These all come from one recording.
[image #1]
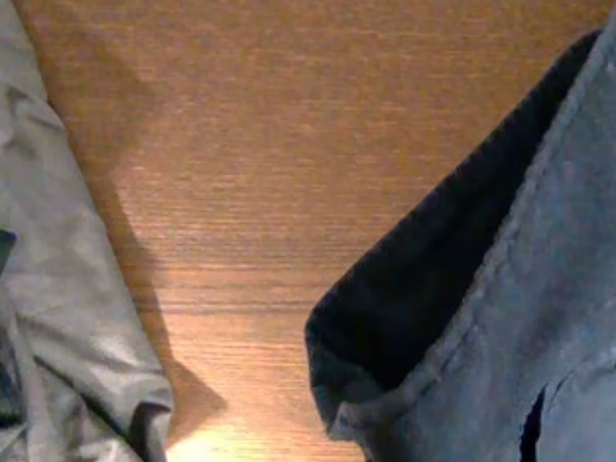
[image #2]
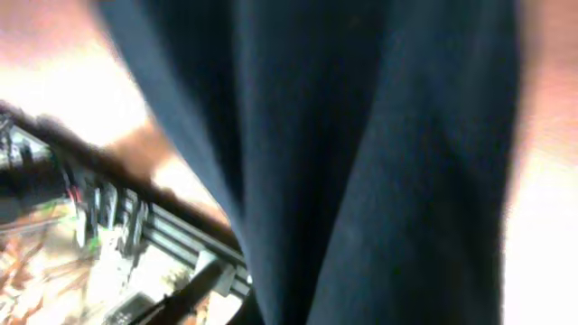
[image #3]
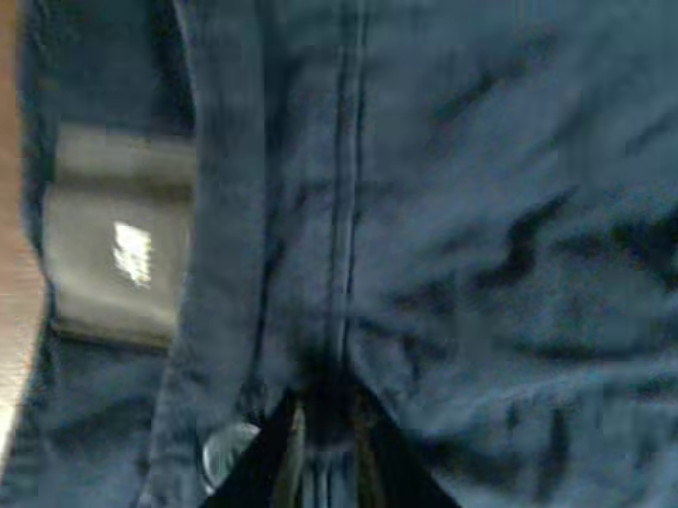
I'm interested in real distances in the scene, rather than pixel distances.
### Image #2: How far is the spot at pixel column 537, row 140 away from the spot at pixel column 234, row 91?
239 mm

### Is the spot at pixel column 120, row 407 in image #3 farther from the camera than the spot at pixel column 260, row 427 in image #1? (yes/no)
no

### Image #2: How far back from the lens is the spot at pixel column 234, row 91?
241 mm

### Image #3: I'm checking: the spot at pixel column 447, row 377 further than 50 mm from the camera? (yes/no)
yes

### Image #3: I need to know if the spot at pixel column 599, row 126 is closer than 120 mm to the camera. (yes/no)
yes

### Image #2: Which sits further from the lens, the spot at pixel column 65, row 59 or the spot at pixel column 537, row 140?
the spot at pixel column 65, row 59

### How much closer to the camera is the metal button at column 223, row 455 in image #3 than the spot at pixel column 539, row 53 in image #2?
111 mm

